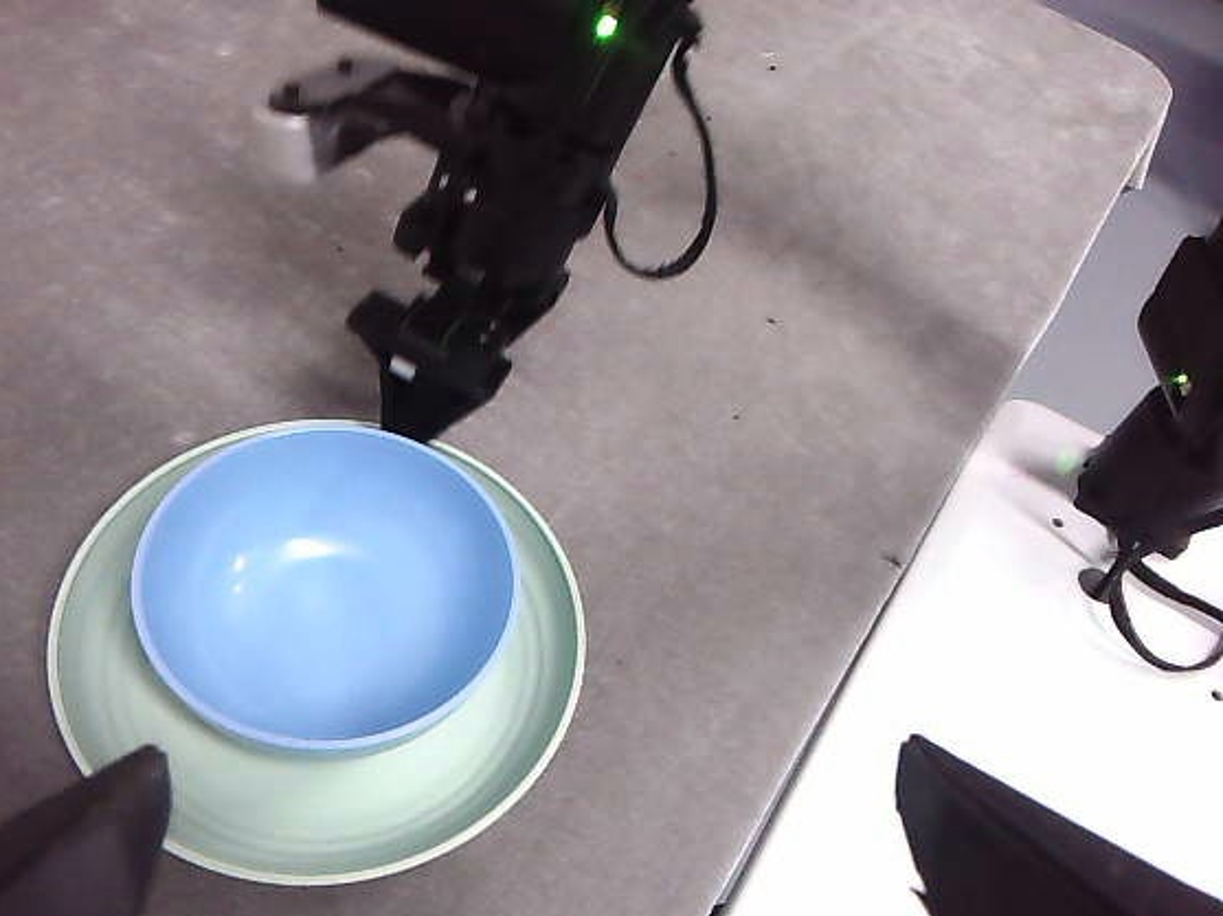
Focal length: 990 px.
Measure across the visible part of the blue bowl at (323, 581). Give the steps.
Real size ≈ 14.2 cm
Opposite edges: (132, 587), (517, 587)
Apparent size = 517 - 132 = 385 px
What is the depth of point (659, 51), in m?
0.334
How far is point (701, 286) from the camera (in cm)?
57.4
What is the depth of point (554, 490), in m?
0.475
